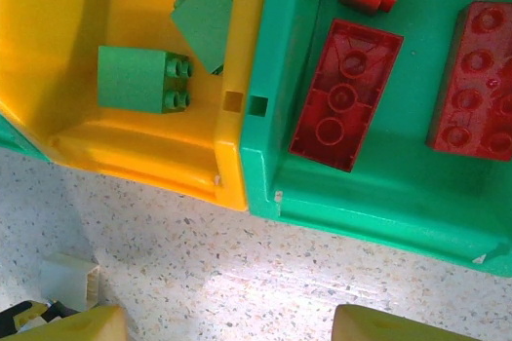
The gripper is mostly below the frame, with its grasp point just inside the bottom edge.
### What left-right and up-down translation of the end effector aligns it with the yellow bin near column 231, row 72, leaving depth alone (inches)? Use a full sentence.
To center the yellow bin near column 231, row 72 on the tool axis, the gripper moves 0.1 inches to the right and 1.9 inches up.

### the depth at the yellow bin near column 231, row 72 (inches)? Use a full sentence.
The distance between the lens and the yellow bin near column 231, row 72 is 5.4 inches.

